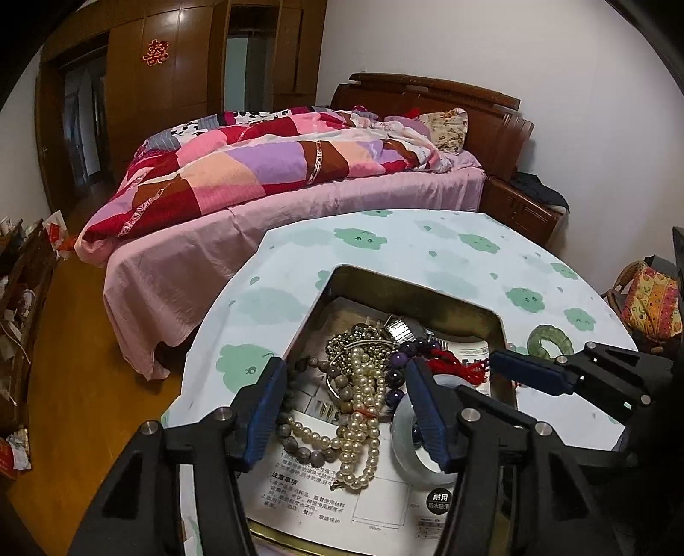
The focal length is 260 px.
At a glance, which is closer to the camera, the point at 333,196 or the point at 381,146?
the point at 333,196

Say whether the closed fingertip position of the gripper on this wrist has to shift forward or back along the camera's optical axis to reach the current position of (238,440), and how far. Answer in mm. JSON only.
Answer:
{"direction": "back", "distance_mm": 63}

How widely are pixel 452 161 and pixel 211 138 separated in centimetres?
125.9

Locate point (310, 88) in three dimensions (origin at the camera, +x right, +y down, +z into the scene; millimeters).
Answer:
(-441, -2660, 2613)

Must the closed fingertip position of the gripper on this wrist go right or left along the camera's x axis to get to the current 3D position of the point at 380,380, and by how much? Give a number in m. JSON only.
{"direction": "right", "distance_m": 0.024}

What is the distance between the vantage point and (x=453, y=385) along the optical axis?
0.495 feet

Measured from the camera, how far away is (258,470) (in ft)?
0.40

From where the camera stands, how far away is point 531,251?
36.7 cm

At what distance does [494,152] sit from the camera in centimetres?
132.1

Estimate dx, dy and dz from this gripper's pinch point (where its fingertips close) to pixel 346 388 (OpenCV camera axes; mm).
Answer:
(1, 24, 30)

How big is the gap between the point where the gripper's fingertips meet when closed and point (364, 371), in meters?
0.04

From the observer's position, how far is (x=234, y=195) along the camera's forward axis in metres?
0.67

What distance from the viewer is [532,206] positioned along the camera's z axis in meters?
1.17

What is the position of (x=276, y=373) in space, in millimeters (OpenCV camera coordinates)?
(-29, 33, 105)

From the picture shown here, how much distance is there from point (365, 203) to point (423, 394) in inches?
35.73

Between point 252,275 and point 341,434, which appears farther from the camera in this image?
point 252,275

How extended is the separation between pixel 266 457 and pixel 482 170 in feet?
5.88

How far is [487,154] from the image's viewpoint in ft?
4.46

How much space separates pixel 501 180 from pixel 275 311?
1723 millimetres

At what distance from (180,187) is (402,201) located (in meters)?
0.83

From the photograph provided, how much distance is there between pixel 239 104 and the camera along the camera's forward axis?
2765 mm

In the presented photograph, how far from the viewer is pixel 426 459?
140mm

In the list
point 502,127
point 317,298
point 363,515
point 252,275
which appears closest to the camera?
point 363,515

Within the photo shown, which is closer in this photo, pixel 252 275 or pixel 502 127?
pixel 252 275

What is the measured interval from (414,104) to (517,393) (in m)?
2.18

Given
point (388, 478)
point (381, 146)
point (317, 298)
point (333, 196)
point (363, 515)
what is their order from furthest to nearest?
point (381, 146), point (333, 196), point (317, 298), point (388, 478), point (363, 515)

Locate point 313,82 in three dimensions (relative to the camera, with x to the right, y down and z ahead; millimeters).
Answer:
(-408, -2740, 2570)
